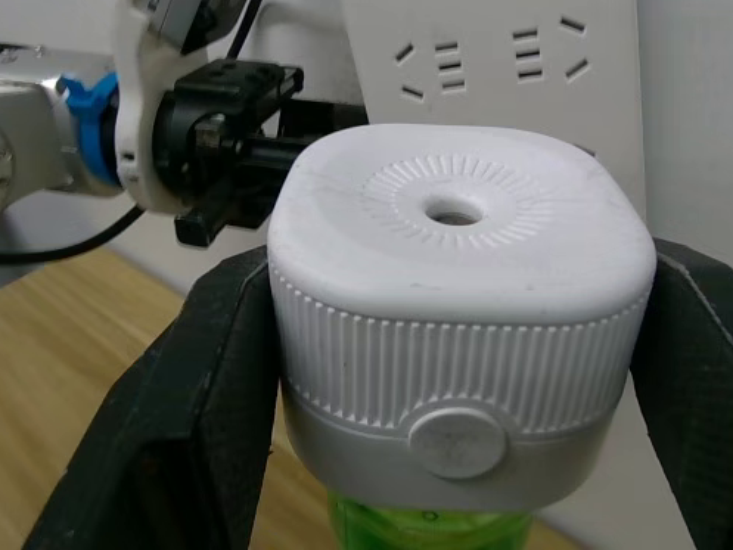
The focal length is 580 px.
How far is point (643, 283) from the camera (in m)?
0.07
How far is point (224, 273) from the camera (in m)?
0.08
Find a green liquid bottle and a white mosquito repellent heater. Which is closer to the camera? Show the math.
Green liquid bottle: pixel (363, 528), depth ≈ 9.6 cm
White mosquito repellent heater: pixel (462, 270), depth ≈ 7.2 cm
Depths: 7.2 < 9.6
Closer: white mosquito repellent heater
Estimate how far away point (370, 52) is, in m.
0.19
